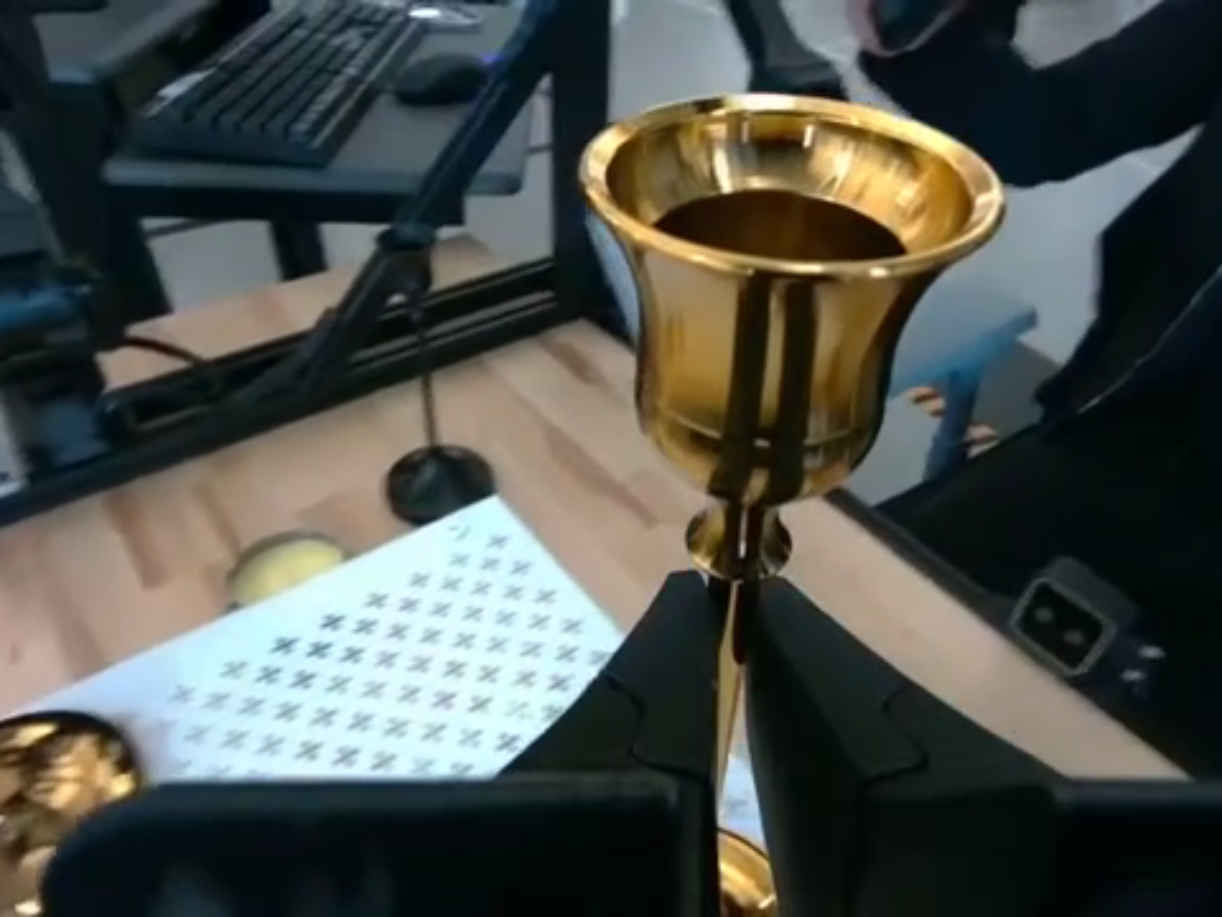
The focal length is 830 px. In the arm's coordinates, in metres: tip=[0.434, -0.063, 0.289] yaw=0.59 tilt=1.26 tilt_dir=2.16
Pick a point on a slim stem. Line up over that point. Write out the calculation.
Slim stem: pixel (737, 546)
Going straight down, the gripper lands at: (730, 609)
Gap right in the image: about -0.001 m
Gap up in the image: about -0.003 m
Image right, in the arm's axes = (cos(yaw), sin(yaw)) = (cos(0.59), sin(0.59)) = (0.831, 0.556)
Image up, in the arm's axes = (-sin(yaw), cos(yaw)) = (-0.556, 0.831)
Move = gap right * image right + gap up * image up = -0.001 * (0.831, 0.556) + (-0.003) * (-0.556, 0.831) = (0.001, -0.003) m
Target = tip + move = (0.434, -0.063) + (0.001, -0.003) = (0.435, -0.066) m
Distance to move = sqrt(0.001^2 + (-0.003)^2) = 0.003 m
Lined up before moving (within 0.02 m)? 0.003 < 0.02, so yes
